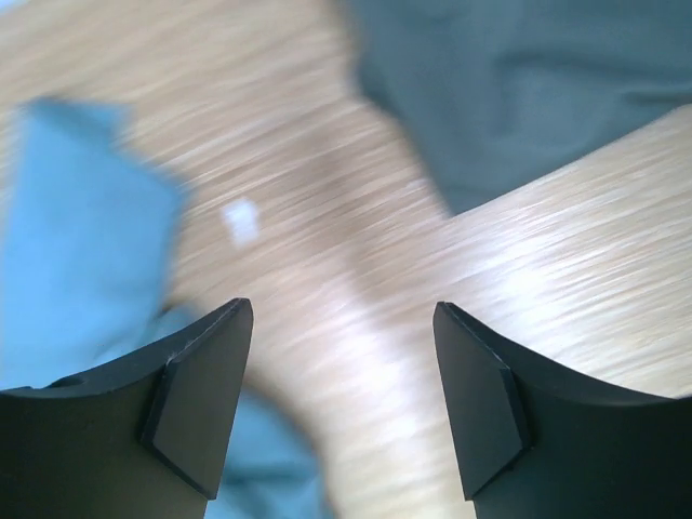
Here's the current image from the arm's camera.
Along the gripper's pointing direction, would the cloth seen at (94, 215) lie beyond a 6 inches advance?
No
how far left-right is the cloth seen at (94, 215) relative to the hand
Left by 15.9 centimetres
